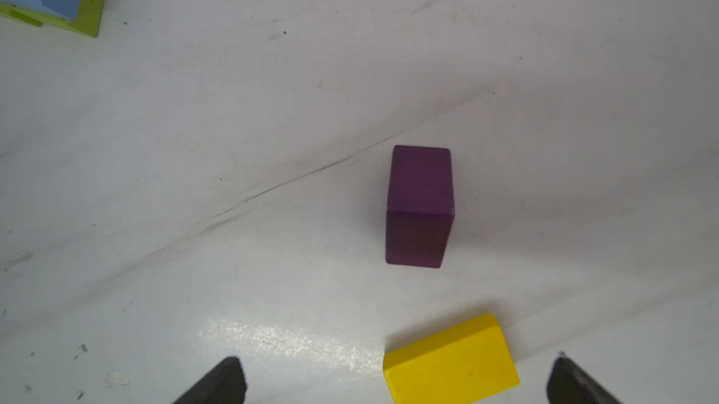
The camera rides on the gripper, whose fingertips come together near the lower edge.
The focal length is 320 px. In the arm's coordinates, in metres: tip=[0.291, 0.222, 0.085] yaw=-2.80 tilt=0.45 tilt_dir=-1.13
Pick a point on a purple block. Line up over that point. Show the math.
Purple block: at (420, 199)
Spot straight below the gripper: (397, 291)
Gap right in the picture ≈ 0.011 m
Gap up in the picture ≈ 0.046 m
Picture right, in the arm's axes = (cos(yaw), sin(yaw)) = (cos(-2.80), sin(-2.80)) = (-0.942, -0.335)
Picture up, in the arm's axes = (-sin(yaw), cos(yaw)) = (0.335, -0.942)
Move = gap right × picture right + gap up × picture up = 0.011 × (-0.942, -0.335) + 0.046 × (0.335, -0.942) = (0.005, -0.047) m
New position = tip + move = (0.291, 0.222) + (0.005, -0.047) = (0.296, 0.175) m
Distance to move = √(0.005² + (-0.047)²) = 0.047 m
Already lined up (within 0.02 m)? 0.047 ≥ 0.02, so no
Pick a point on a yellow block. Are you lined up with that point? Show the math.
Yellow block: at (454, 368)
Spot straight below the gripper: (397, 291)
Gap right in the picture ≈ 0.028 m
Gap up in the picture ≈ -0.030 m
Picture right, in the arm's axes = (cos(yaw), sin(yaw)) = (cos(-2.80), sin(-2.80)) = (-0.942, -0.335)
Picture up, in the arm's axes = (-sin(yaw), cos(yaw)) = (0.335, -0.942)
Move = gap right × picture right + gap up × picture up = 0.028 × (-0.942, -0.335) + (-0.030) × (0.335, -0.942) = (-0.036, 0.019) m
New position = tip + move = (0.291, 0.222) + (-0.036, 0.019) = (0.255, 0.241) m
Distance to move = √((-0.036)² + 0.019²) = 0.041 m
Lined up (within 0.02 m)? 0.041 ≥ 0.02, so no
